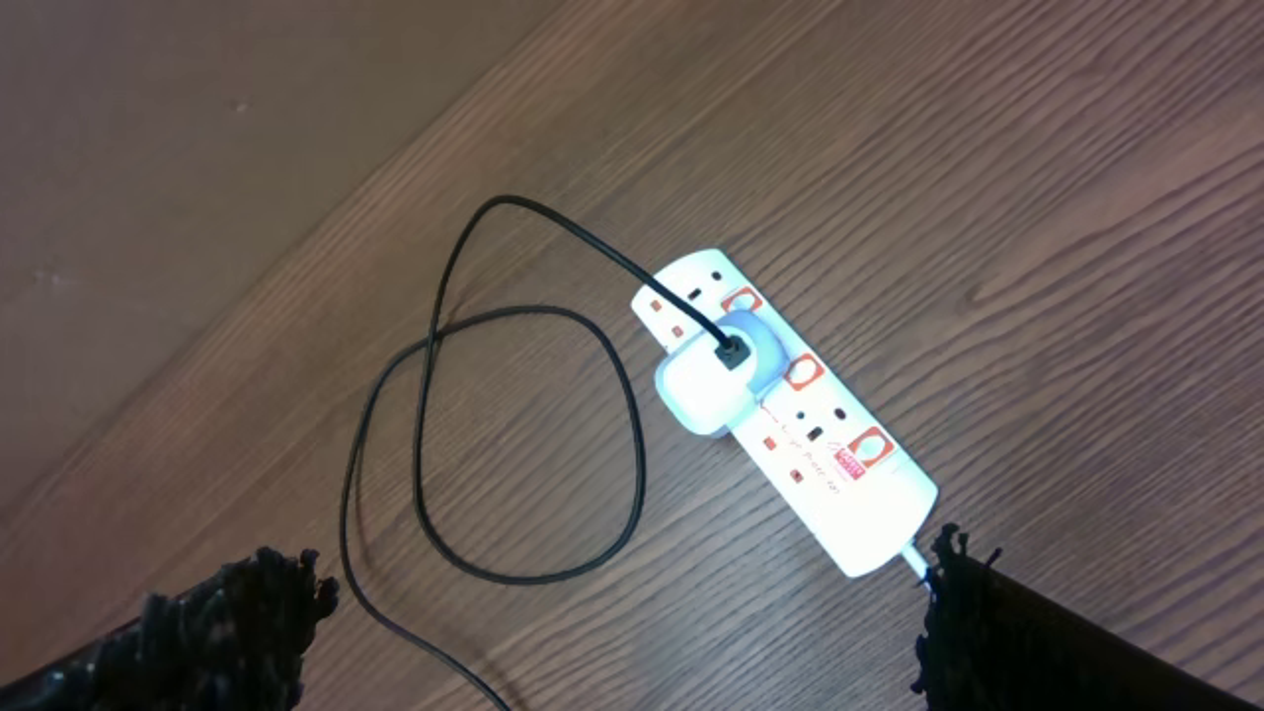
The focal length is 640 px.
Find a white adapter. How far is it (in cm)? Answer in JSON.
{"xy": [854, 484], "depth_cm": 33.7}
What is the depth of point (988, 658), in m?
0.081
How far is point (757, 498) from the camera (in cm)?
37.8
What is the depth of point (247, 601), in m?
0.078
